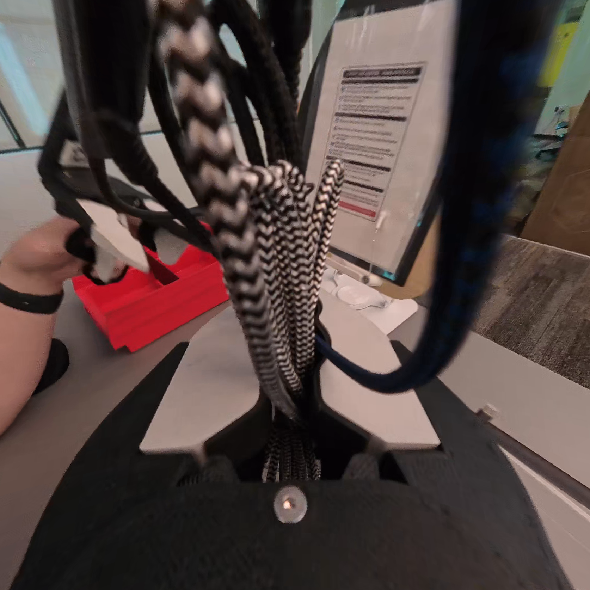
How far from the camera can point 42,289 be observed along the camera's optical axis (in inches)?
12.86

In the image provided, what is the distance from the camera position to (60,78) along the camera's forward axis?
216.4 centimetres

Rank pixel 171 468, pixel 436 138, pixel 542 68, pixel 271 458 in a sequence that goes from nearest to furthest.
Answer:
pixel 542 68
pixel 171 468
pixel 271 458
pixel 436 138

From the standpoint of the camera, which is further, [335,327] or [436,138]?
[436,138]

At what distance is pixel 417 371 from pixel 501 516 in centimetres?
2.9

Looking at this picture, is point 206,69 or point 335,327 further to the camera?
point 335,327

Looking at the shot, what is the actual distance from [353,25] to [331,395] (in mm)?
498

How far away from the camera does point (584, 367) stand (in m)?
1.271

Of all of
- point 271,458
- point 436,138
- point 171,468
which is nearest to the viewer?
point 171,468

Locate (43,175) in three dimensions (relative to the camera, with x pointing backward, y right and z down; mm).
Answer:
(-291, -250, -117)

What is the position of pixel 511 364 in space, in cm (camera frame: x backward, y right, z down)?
(-44.1, 34.3, 11.3)

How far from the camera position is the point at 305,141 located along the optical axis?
18.88 inches

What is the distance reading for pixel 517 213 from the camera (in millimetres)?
2384

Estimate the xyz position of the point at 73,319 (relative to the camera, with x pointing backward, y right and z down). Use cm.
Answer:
(-57.9, -45.0, 5.4)

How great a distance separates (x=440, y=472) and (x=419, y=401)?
1.8 centimetres

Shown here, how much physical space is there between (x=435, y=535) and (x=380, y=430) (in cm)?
2.2

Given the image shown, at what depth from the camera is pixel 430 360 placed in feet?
0.185

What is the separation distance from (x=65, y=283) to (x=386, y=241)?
74.3cm

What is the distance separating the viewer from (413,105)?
34.8 cm

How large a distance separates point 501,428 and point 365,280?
261 millimetres

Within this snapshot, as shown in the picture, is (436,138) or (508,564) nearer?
(508,564)

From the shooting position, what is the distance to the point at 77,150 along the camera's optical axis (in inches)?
11.23

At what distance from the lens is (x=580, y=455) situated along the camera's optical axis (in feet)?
1.087
